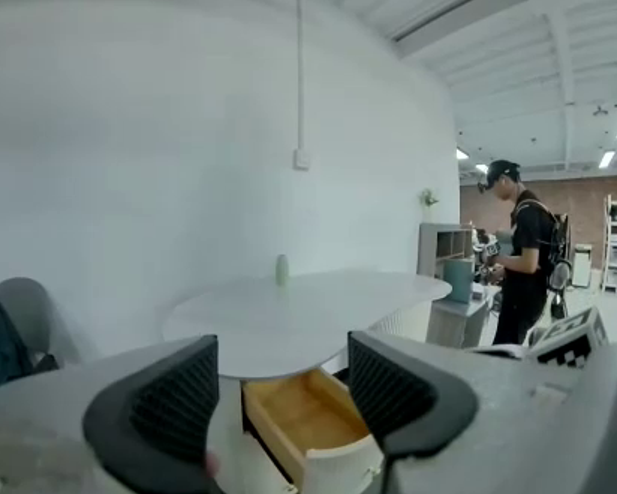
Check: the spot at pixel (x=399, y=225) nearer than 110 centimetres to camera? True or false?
false

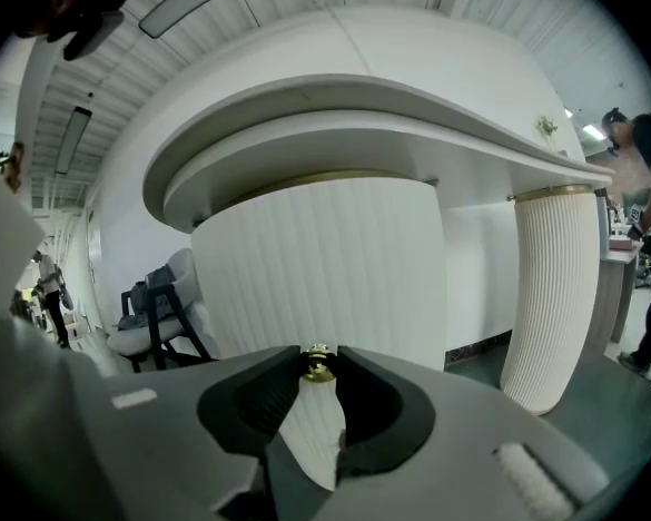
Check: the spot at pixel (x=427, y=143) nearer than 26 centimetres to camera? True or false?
true

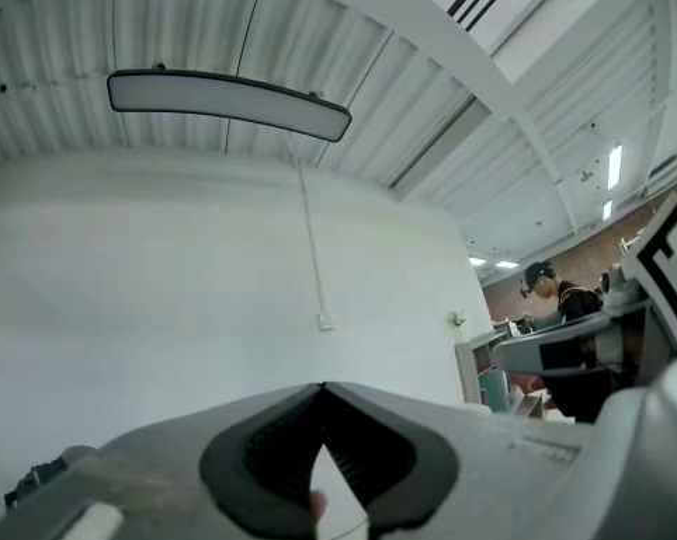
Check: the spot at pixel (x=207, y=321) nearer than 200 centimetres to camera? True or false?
true

